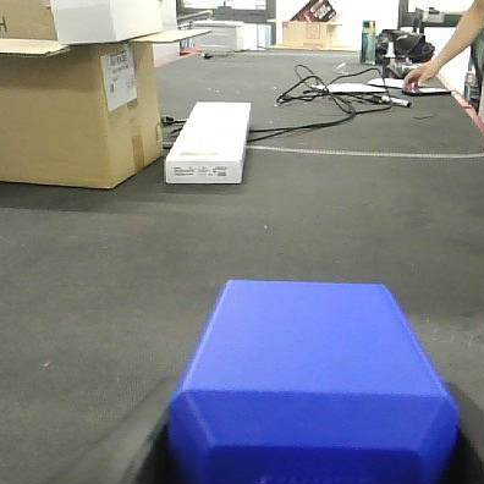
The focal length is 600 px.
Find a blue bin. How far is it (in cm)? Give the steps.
Position in the image: (311, 406)
Edges: (170, 433), (456, 433)
Size in pixels = 456 - 170 = 286 px
Physical size ~ 4.5 cm
Distance from the camera = focal length * physical size / size in pixels = 600 * 4.5 / 286 = 9.4 cm
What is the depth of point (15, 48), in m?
0.895
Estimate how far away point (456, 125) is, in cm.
164.3
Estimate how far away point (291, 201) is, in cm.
105.4
